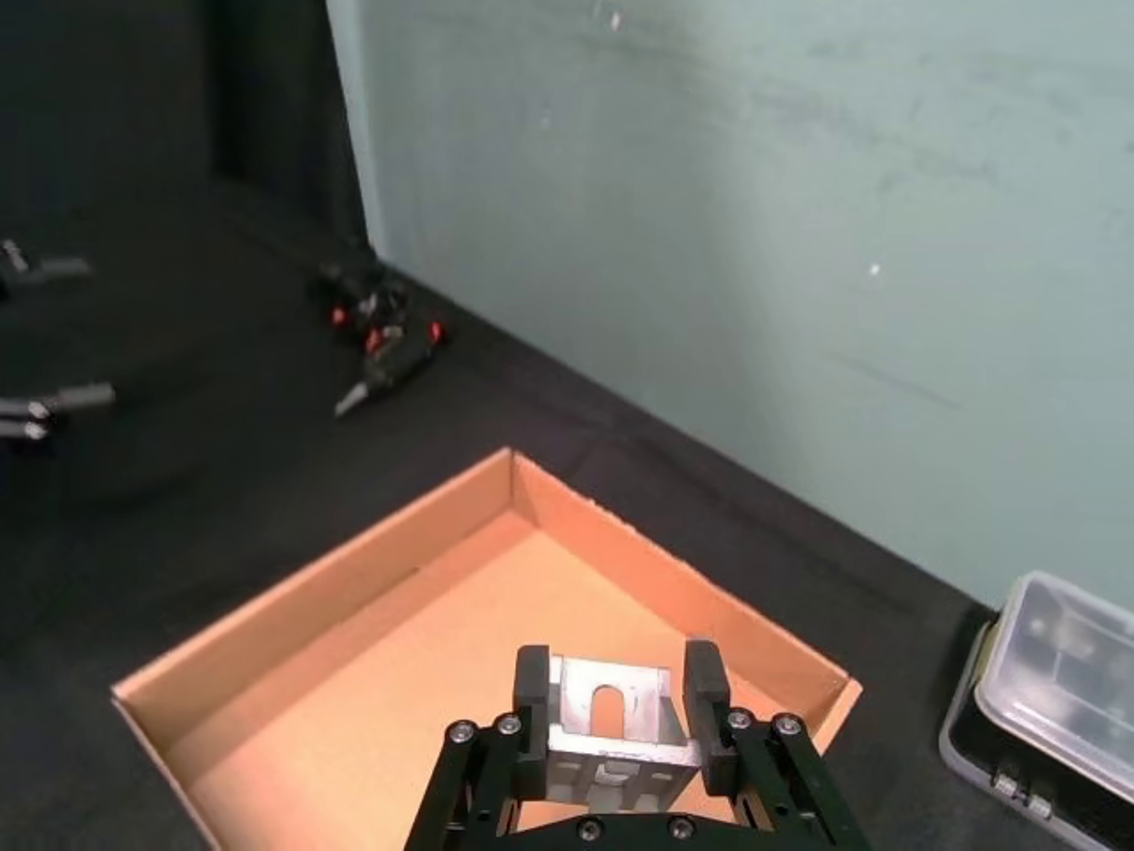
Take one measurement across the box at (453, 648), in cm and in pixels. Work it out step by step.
Actual size ≈ 23.4 cm
Edges: (130, 724), (714, 588)
Apparent size = sqrt((714 - 130)^2 + (724 - 588)^2) = 600 px
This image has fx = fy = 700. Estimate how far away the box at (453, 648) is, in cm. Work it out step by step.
Depth = focal length * actual size / apparent size = 700 * 23.4 / 600 = 27.3 cm
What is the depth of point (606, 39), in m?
0.68
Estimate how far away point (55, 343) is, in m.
0.47
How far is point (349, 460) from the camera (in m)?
0.41
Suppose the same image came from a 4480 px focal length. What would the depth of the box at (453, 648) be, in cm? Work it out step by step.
Depth = focal length * actual size / apparent size = 4480 * 23.4 / 600 = 174.7 cm
